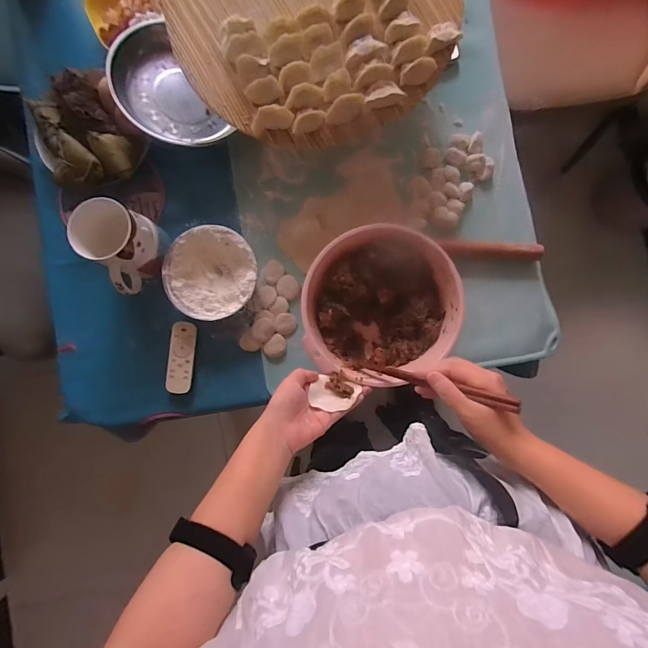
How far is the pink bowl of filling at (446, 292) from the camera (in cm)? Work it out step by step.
Endpoints: (300, 308), (465, 308)
True size ~ 24.0 cm
Apparent size = 465 - 300 = 165 px
Focal length ~ 370 px
Depth = focal length * true size / apparent size = 370 * 24.0 / 165 = 53.8 cm
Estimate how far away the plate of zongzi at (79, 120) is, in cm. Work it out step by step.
Endpoints: (57, 73), (126, 179)
True size ~ 19.2 cm
Apparent size = sqrt((126 - 57)**2 + (179 - 73)**2) = 126 px
Depth = focal length * true size / apparent size = 370 * 19.2 / 126 = 56.4 cm
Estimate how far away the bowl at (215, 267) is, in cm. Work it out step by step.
Endpoints: (209, 224), (209, 321)
True size ~ 14.8 cm
Apparent size = 321 - 224 = 97 px
Depth = focal length * true size / apparent size = 370 * 14.8 / 97 = 56.5 cm
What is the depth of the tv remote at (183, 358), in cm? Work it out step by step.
Endpoints: (185, 321), (177, 395)
True size ~ 11.5 cm
Apparent size = sqrt((185 - 177)**2 + (395 - 321)**2) = 74 px
Depth = focal length * true size / apparent size = 370 * 11.5 / 74 = 57.5 cm
